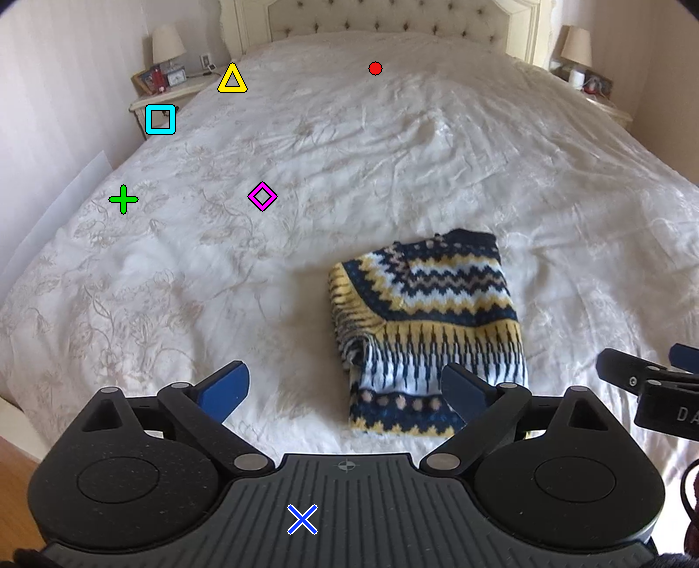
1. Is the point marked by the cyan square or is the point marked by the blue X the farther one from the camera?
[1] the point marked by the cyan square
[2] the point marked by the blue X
1
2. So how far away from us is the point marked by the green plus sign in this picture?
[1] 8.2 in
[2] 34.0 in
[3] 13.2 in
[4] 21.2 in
4
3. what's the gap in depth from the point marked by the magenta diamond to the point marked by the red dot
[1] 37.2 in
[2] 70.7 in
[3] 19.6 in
3
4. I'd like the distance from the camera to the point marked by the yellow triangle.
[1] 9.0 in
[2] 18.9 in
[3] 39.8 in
3
